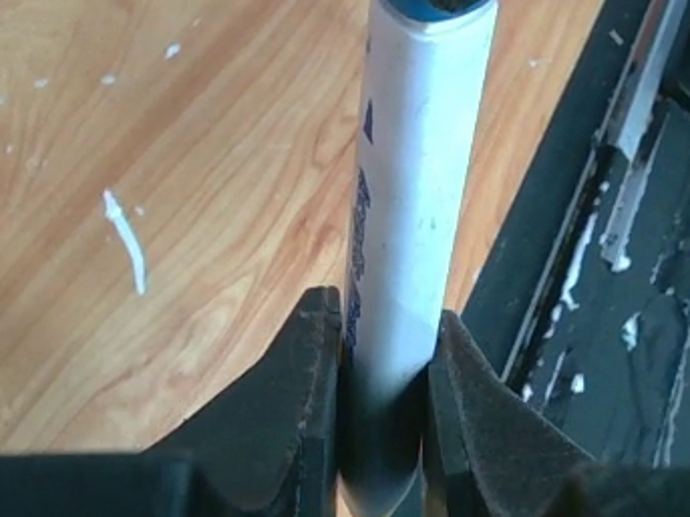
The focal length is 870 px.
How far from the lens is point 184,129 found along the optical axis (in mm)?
289

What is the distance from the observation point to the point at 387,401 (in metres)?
0.12

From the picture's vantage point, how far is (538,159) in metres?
0.37

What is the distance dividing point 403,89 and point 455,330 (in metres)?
0.04

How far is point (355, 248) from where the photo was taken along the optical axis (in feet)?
0.35

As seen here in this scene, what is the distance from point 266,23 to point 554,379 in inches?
6.74

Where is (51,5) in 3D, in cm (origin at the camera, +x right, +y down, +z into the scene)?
(-9.5, -8.2, 28.0)

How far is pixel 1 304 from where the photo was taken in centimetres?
24.6

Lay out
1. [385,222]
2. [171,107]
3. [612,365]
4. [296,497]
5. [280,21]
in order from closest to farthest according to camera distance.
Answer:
[296,497], [385,222], [171,107], [280,21], [612,365]

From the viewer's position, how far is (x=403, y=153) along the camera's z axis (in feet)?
0.31

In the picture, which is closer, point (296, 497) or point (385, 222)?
point (296, 497)

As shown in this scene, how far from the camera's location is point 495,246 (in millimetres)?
339

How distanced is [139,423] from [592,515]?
0.23m

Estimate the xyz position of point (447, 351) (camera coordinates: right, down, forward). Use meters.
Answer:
(0.013, 0.012, 0.114)

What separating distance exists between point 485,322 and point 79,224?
0.15 meters

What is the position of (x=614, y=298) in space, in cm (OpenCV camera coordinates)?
(11.2, 1.6, 35.5)

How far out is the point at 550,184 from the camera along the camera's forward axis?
1.203 ft

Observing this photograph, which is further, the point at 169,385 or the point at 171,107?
the point at 171,107

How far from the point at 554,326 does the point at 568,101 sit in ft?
0.37

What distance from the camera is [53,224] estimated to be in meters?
0.26

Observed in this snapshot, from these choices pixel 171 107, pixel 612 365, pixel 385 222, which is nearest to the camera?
pixel 385 222

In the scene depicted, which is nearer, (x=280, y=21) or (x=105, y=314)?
(x=105, y=314)

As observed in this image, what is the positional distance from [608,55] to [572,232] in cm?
10.7
